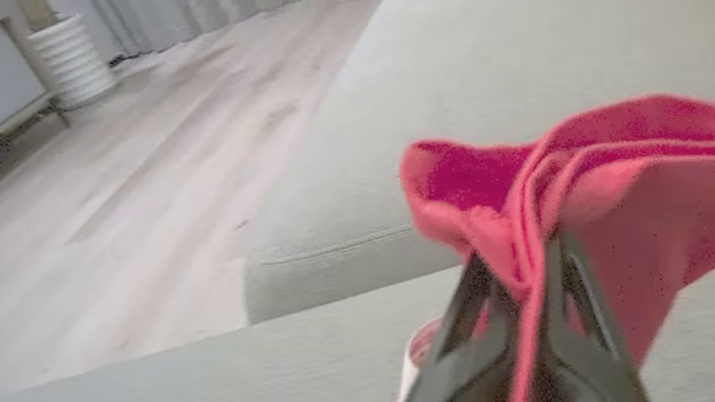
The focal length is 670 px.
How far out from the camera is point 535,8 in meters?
0.821

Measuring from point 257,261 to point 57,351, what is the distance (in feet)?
3.085

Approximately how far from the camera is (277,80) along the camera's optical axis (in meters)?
2.476

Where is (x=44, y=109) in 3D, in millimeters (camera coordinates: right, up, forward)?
(-1335, 402, 3308)

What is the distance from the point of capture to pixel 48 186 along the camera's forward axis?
2.439 m

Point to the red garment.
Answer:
[601,186]

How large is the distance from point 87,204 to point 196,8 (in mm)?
2003

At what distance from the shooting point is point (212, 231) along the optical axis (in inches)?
62.86

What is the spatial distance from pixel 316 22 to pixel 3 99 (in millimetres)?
1217

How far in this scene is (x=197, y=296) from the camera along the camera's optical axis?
4.491 ft

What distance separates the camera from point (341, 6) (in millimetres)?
3184

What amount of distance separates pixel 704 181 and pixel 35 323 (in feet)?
5.376

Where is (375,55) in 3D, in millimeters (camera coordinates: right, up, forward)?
(26, 201, 944)

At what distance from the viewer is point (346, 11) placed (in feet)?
10.126

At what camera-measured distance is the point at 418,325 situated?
0.380m
